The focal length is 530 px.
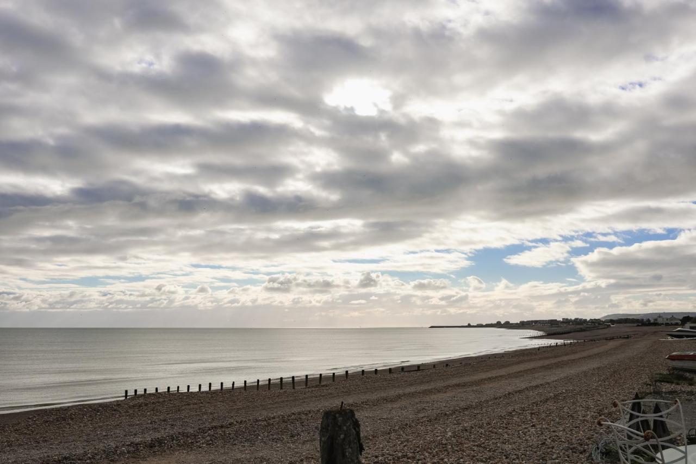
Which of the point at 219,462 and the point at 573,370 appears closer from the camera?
the point at 219,462

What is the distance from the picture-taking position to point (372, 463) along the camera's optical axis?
42.6 feet

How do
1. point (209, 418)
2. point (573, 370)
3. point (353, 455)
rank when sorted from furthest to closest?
1. point (573, 370)
2. point (209, 418)
3. point (353, 455)

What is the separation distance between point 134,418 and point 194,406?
3847 mm

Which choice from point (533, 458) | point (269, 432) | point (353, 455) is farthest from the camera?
point (269, 432)

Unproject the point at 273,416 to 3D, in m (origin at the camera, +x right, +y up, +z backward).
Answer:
(-3.35, -8.25, -23.52)

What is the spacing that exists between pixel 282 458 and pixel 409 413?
7.67 meters

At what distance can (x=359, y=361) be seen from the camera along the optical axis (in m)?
77.1

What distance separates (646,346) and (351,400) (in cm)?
4628

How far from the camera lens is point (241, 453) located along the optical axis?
16.8 metres

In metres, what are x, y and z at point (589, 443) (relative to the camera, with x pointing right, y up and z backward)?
(6.02, -5.25, -13.08)

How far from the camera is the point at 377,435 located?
17266mm

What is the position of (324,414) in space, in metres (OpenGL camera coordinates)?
(-0.29, -2.23, -6.44)

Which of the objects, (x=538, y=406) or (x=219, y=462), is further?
(x=538, y=406)

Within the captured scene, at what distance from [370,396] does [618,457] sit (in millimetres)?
18267

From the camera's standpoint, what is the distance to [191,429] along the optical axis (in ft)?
70.1

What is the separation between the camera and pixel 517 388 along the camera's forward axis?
27.4 m

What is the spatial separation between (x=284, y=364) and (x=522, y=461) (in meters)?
65.7

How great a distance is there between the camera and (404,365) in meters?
62.3

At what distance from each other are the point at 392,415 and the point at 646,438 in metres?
16.5

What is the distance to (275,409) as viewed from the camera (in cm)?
2627

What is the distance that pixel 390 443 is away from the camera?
15.7 meters
